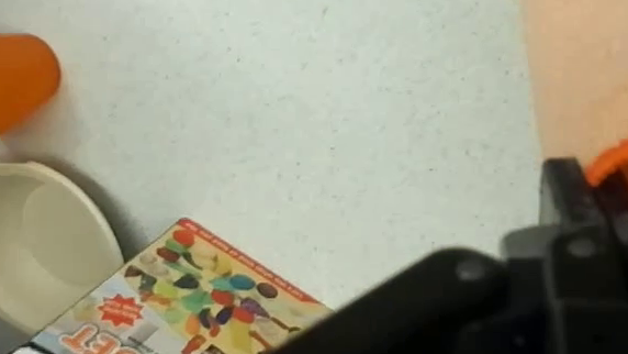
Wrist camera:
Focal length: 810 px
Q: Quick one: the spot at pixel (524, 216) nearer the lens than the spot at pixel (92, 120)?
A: Yes.
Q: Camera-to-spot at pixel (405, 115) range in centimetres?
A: About 52.5 centimetres.
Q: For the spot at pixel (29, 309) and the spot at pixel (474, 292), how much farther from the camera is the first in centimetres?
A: I'd say 60.4 centimetres.
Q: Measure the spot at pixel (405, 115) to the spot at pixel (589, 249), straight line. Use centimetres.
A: That's roughly 40.5 centimetres.
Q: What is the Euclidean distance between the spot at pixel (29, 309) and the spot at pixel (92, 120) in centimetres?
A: Just about 18.6 centimetres.
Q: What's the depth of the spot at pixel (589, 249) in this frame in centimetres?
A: The depth is 12.4 centimetres.
